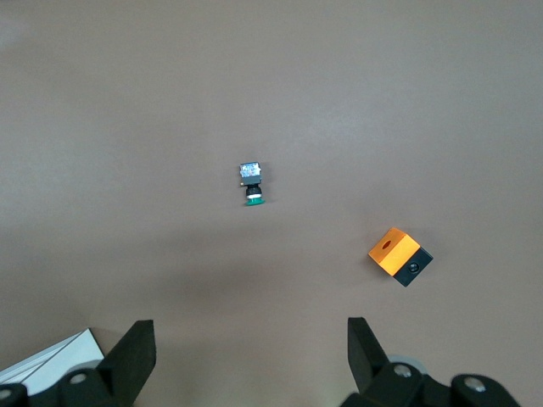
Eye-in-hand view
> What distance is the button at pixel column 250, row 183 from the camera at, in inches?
24.1 in
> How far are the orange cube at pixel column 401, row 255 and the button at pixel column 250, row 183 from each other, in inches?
11.7 in
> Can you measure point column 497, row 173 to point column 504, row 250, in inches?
6.0 in
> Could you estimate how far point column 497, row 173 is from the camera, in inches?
24.3 in
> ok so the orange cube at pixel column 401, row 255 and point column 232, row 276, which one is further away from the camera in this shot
point column 232, row 276
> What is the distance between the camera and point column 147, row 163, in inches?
25.1 in
